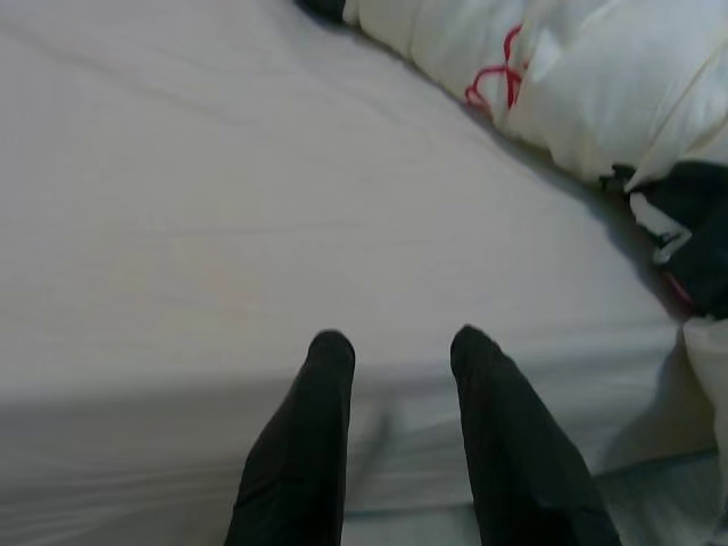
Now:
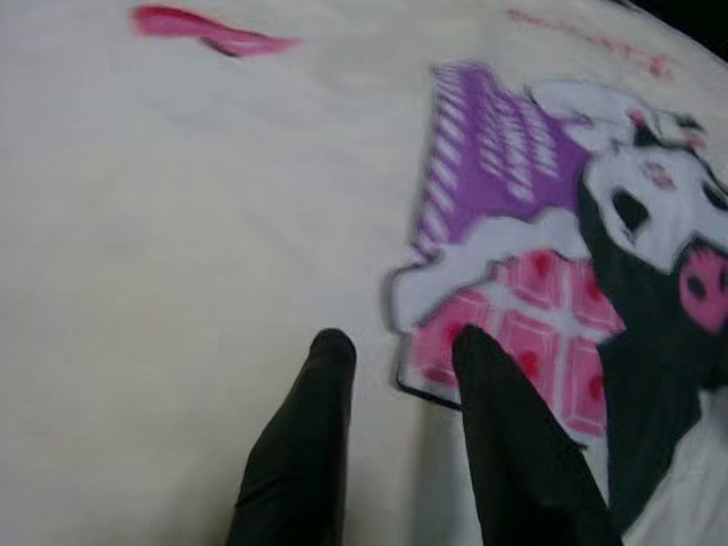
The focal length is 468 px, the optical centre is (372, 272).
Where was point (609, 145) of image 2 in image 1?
out of view
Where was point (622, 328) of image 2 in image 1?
out of view
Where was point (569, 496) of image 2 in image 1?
on the gripper
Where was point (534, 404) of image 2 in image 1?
on the gripper
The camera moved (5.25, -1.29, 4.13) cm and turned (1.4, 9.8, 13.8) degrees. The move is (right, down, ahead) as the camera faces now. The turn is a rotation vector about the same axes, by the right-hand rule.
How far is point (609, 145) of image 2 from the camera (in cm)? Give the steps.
Same point in image 1: out of view, so can't triangulate
Estimated depth ≈ 22.4 cm
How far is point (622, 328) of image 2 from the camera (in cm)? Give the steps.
Same point in image 1: out of view, so can't triangulate
Estimated depth ≈ 17.9 cm
